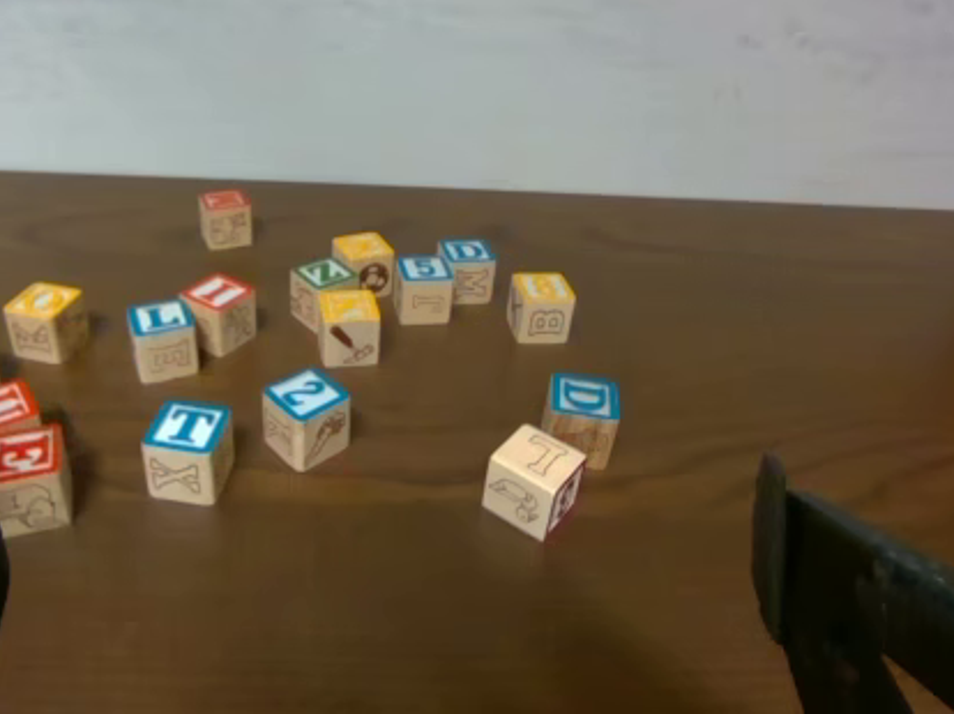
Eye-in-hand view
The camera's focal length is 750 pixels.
(1) Would a hand coming straight in from the right edge of the frame pass the ball block at [187, 452]'s horizontal position before reaching the yellow-faced cube at [542, 295]'s? Format: JSON
Solution: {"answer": "no"}
(2) Along the camera's left-right direction, which way would the ball block at [187, 452] have to move to get closer to the yellow-faced cube at [542, 295]: right or left? Format: JSON
Solution: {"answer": "right"}
